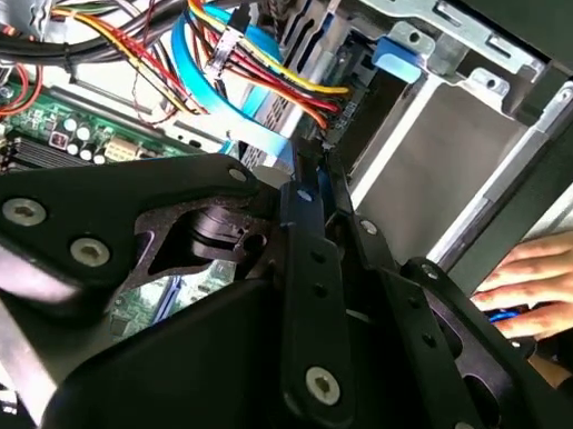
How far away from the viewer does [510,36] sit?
0.469 ft

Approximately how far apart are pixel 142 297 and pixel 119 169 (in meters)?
0.314

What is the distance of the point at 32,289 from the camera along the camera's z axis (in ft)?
0.217

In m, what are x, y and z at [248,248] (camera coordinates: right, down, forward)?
(-0.010, 0.009, 0.116)

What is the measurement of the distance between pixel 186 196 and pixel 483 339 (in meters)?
0.077

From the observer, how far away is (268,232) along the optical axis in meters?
0.117

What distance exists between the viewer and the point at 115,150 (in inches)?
11.61

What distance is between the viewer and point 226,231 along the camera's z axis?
110 mm

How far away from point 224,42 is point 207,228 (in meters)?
0.066

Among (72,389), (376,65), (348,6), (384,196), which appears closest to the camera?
(72,389)

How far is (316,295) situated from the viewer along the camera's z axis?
0.084 metres

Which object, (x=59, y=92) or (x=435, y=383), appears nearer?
(x=435, y=383)

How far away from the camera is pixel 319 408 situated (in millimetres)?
62

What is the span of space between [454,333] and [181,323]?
71mm

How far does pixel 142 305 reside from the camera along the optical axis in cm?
38.5

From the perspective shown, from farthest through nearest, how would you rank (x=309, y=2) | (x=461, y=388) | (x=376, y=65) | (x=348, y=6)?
1. (x=309, y=2)
2. (x=348, y=6)
3. (x=376, y=65)
4. (x=461, y=388)

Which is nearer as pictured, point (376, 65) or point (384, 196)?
point (376, 65)

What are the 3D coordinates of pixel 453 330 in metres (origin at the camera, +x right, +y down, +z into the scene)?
(0.042, 0.029, 0.111)

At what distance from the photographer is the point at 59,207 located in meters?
0.075

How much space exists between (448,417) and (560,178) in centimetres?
13.3

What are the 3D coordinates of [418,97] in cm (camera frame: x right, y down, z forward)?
(5.0, -4.4, 16.6)

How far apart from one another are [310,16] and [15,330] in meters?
0.197
